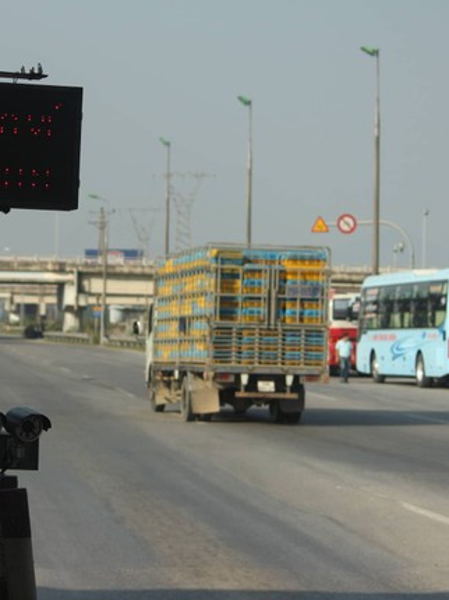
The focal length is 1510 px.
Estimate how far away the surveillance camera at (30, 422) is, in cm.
658.2
